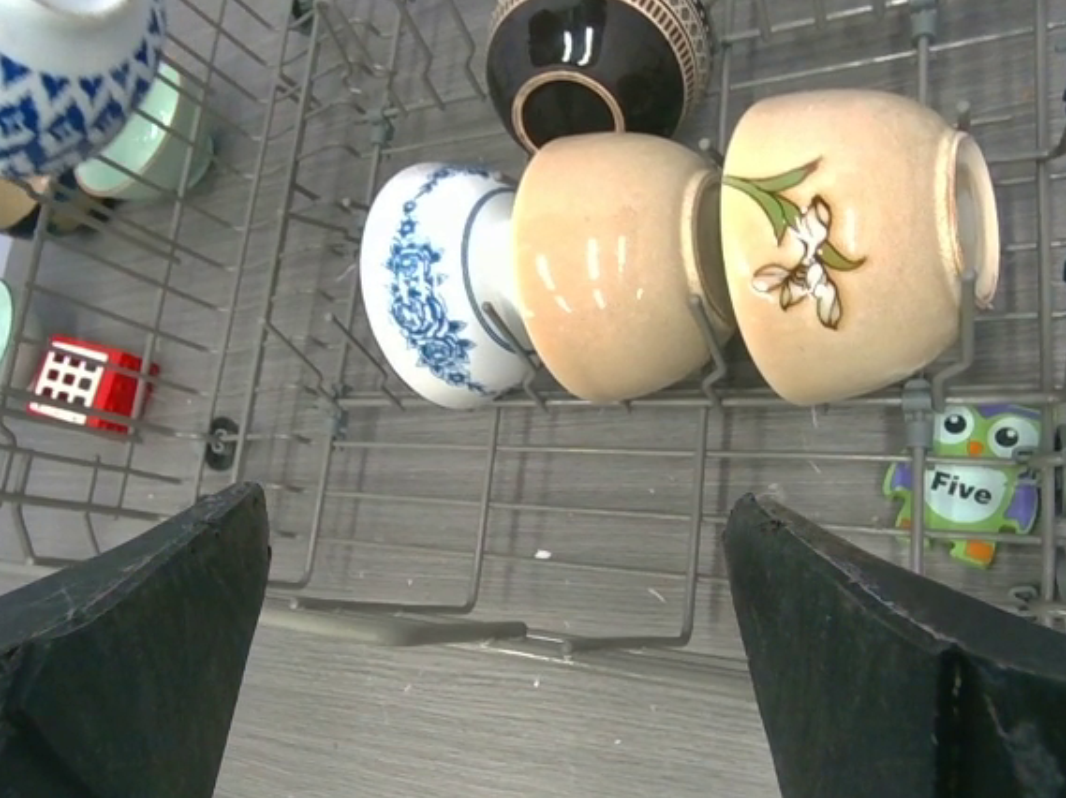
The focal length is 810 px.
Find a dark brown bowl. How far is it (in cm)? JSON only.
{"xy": [598, 36], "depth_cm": 35.0}
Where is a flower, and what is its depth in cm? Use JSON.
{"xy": [815, 233], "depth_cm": 25.4}
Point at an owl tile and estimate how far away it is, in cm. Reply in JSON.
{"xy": [975, 486], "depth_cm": 32.0}
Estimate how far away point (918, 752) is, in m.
0.080
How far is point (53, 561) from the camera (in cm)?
57.2
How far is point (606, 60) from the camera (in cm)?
35.2
